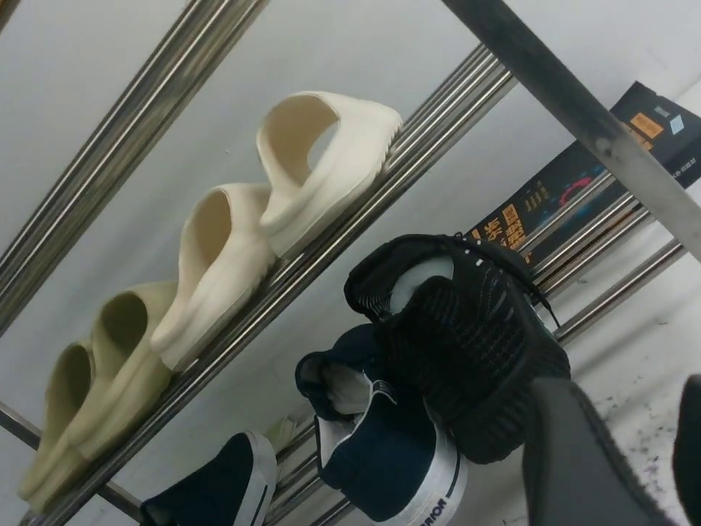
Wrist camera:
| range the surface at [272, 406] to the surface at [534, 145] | 0.50 m |
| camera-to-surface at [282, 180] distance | 0.42 m |
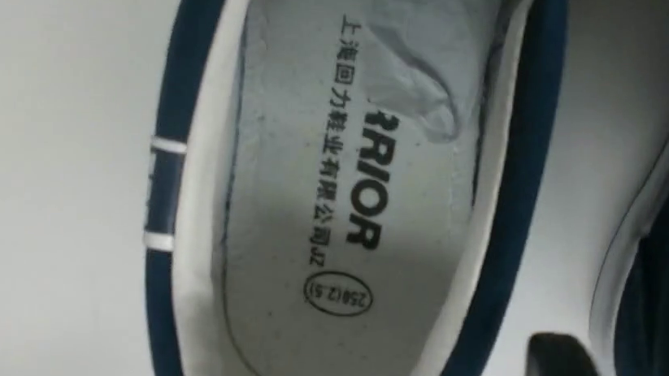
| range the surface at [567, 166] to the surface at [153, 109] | 0.11 m |
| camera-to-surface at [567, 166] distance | 0.18 m |
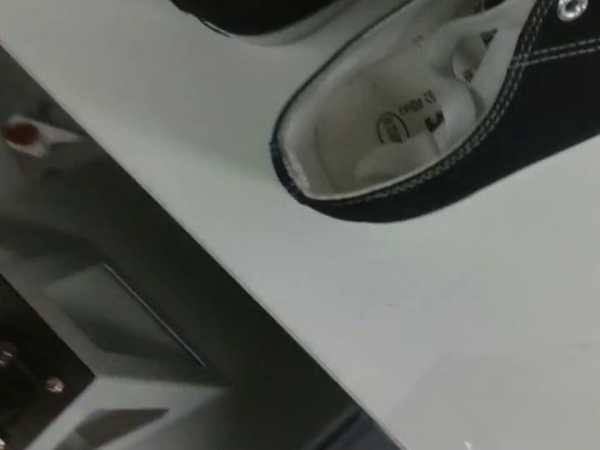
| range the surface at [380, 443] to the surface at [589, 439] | 0.10 m |
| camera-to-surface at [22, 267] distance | 0.35 m |
